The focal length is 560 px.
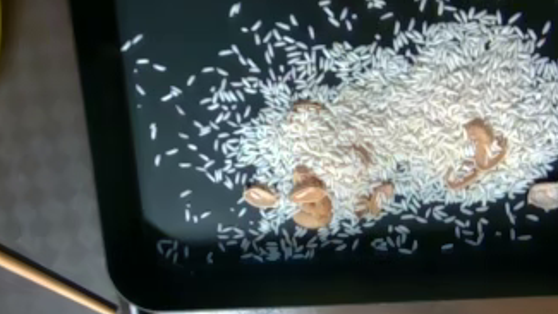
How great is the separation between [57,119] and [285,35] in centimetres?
13.1

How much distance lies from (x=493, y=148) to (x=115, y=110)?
0.645 feet

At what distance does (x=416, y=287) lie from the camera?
0.296 meters

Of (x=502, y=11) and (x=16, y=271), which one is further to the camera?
(x=16, y=271)

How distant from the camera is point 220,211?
30.4 centimetres

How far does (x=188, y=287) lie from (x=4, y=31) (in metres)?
0.170

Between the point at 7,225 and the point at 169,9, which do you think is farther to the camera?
the point at 7,225

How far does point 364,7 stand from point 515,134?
0.100 meters

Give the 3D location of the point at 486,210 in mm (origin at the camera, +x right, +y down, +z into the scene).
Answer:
(109, 28, 301)

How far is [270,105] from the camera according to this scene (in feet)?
0.962

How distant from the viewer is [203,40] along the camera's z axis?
0.289m

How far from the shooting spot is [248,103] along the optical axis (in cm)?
29.4

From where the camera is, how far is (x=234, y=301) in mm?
288

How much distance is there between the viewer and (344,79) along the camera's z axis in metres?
0.290

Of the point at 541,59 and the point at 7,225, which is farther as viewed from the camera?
the point at 7,225

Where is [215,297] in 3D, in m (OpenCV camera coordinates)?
(-0.034, 0.075, 0.292)

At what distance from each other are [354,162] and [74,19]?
0.515 feet

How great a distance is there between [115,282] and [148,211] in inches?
1.84

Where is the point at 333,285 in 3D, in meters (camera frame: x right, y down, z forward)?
(0.029, 0.069, 0.300)

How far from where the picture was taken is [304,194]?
0.300 m

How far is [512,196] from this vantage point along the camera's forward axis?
29.9 centimetres
